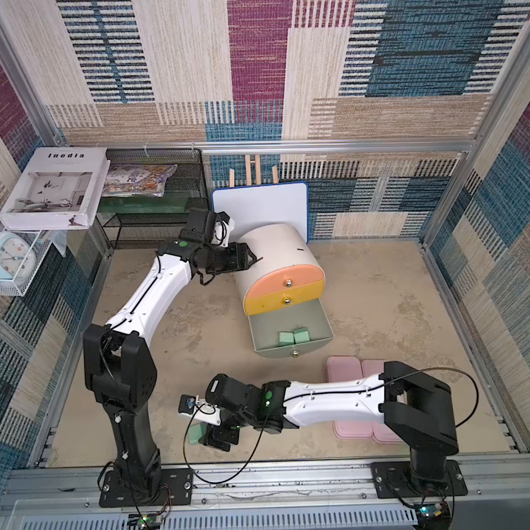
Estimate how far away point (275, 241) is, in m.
0.924
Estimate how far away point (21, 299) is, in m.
0.822
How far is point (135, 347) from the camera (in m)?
0.481
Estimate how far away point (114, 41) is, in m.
0.759
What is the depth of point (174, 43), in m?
0.763
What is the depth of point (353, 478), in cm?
77.1
